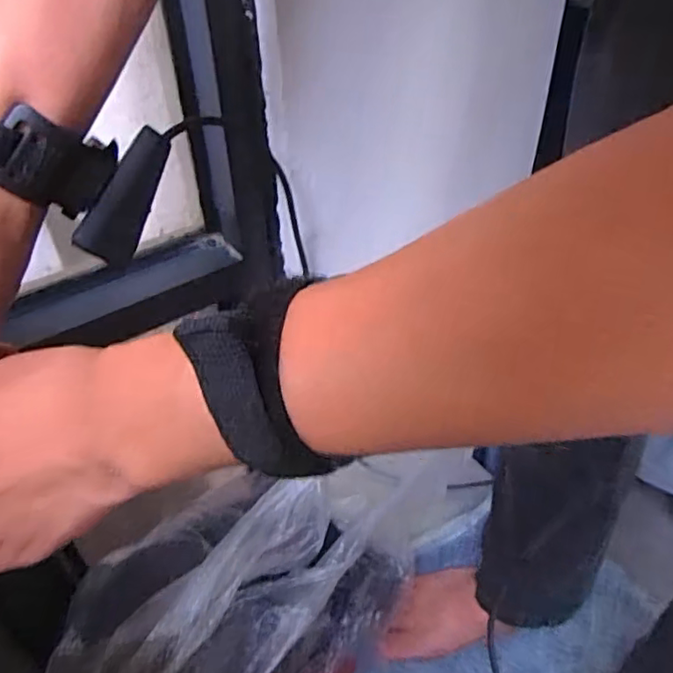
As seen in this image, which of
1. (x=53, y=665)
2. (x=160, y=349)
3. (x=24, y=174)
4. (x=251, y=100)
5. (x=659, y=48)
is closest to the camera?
(x=160, y=349)

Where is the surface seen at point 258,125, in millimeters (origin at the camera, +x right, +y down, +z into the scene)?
(-54, -147, 414)

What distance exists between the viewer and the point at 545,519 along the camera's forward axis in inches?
22.99

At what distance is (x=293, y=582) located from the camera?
489 millimetres

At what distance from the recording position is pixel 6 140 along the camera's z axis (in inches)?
9.66

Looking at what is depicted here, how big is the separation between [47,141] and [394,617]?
61.1 centimetres

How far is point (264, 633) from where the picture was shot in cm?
47.6

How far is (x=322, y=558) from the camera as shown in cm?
50.8

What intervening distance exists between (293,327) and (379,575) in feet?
1.731

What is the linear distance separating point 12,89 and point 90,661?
41.7cm

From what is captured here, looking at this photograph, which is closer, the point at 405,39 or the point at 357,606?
the point at 405,39

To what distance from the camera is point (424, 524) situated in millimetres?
724

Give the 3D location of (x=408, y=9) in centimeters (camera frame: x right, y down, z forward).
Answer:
(4.9, -22.4, 40.9)

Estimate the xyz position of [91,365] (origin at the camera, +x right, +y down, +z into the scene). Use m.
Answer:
(-0.092, 0.011, 0.224)

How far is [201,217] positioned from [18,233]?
0.230 meters

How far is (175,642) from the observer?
0.430 m

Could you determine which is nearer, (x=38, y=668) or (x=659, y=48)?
(x=659, y=48)

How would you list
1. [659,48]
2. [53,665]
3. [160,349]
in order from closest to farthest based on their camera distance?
[160,349] < [659,48] < [53,665]

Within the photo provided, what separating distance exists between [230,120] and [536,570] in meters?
0.493

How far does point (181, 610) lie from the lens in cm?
43.6

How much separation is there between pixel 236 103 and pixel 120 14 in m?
0.163

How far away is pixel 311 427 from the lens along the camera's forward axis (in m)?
0.160

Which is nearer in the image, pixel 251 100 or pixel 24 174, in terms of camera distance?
pixel 24 174
